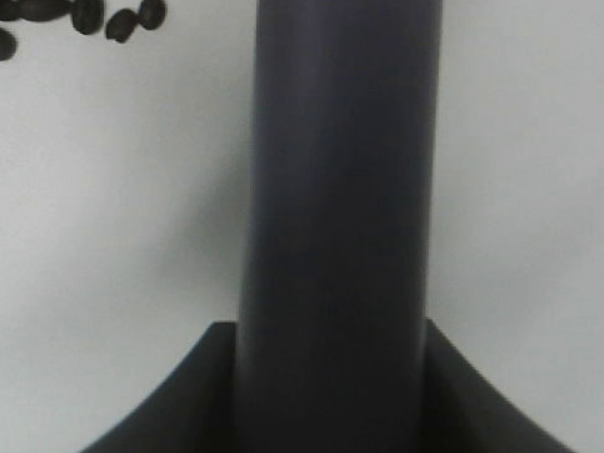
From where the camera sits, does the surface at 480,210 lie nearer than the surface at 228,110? No
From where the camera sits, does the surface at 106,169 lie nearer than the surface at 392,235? No
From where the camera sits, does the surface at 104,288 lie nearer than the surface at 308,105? No
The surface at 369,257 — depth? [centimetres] 8.8
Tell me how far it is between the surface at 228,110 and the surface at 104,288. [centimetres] 6.1
